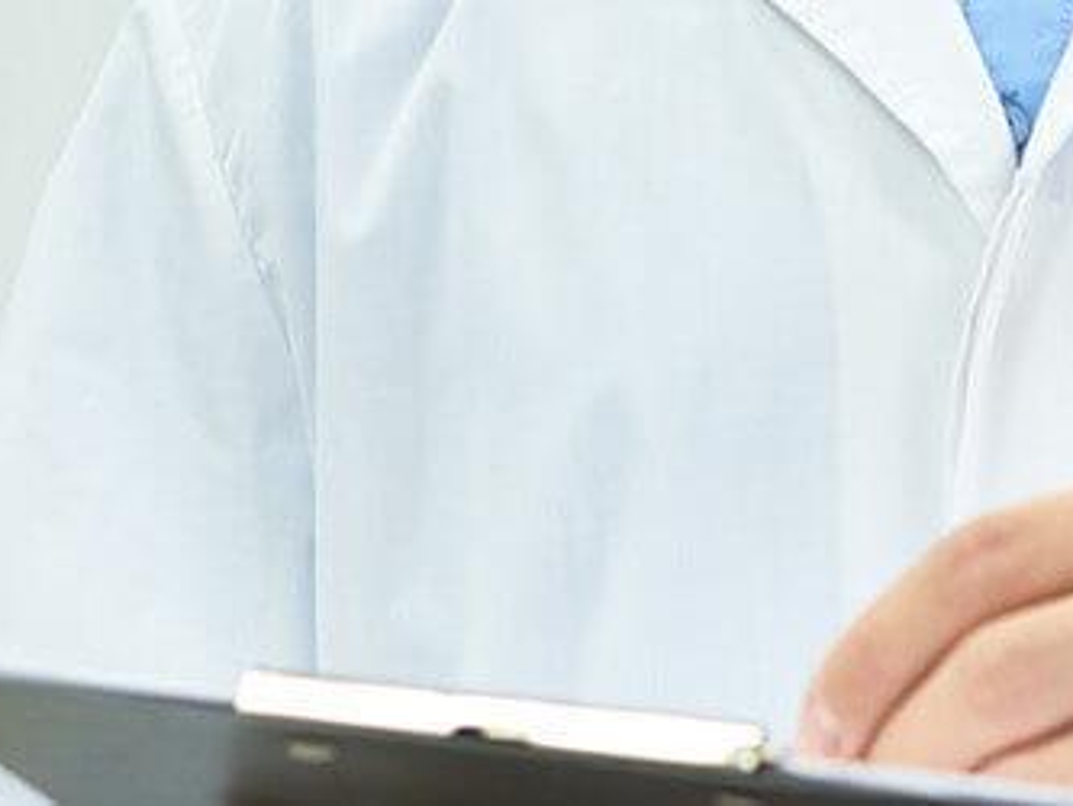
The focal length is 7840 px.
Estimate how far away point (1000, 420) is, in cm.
197.4
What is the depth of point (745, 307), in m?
2.006
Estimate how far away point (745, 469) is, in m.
1.997
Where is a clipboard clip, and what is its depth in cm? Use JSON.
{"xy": [504, 720], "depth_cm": 145.0}
